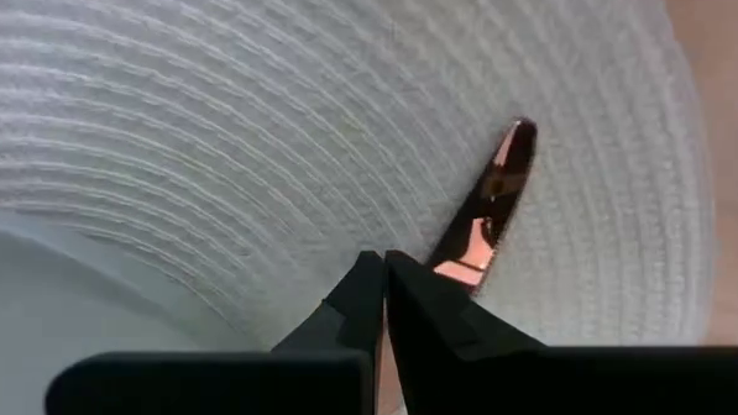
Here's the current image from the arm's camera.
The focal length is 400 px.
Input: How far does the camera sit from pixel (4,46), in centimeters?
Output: Approximately 9.0 centimeters
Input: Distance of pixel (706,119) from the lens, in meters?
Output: Approximately 0.099 meters
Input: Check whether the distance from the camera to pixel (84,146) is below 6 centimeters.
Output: Nope
